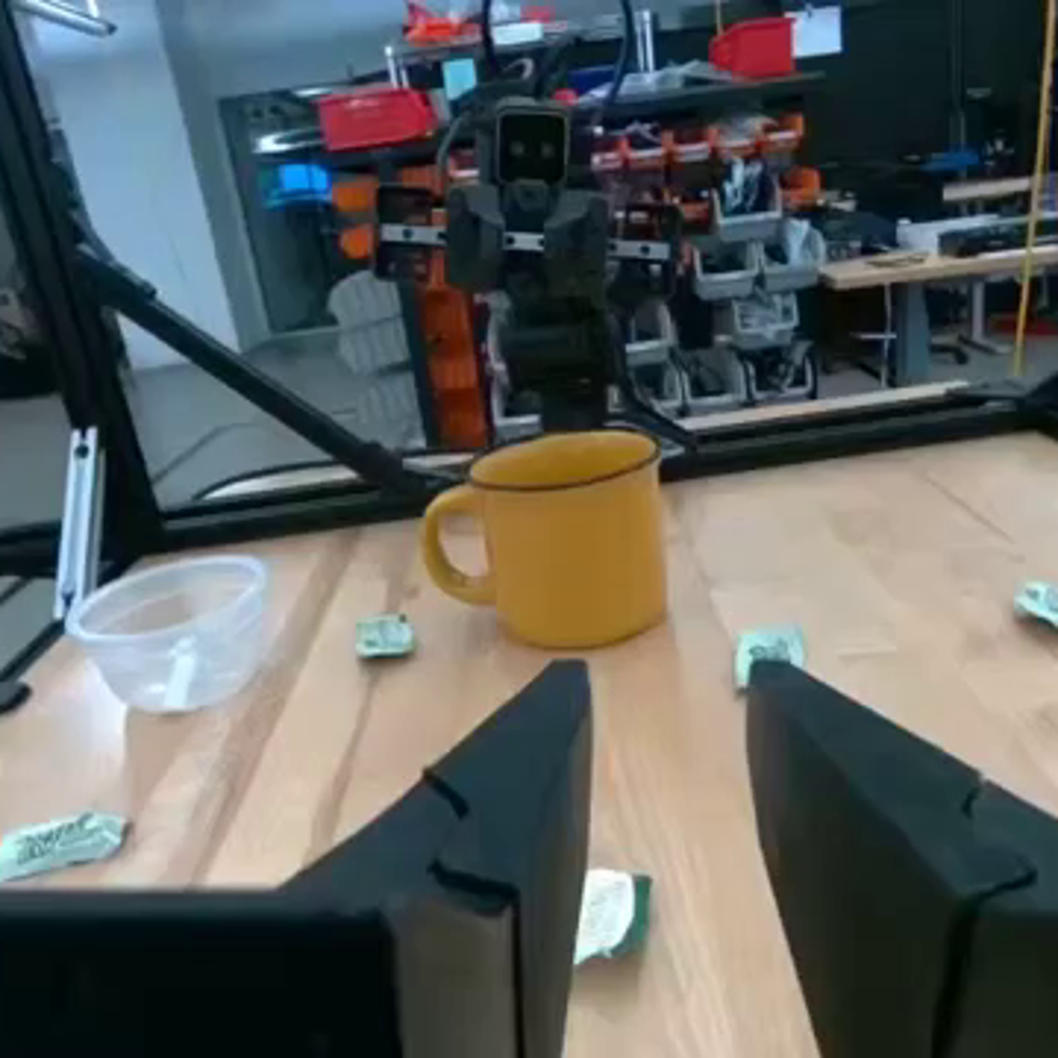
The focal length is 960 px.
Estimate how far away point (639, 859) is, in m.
0.35
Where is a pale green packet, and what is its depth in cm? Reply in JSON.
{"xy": [80, 839], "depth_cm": 40.1}
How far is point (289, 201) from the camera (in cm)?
496.2
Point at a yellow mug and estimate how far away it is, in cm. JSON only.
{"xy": [562, 501], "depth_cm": 47.5}
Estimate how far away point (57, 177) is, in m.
0.66
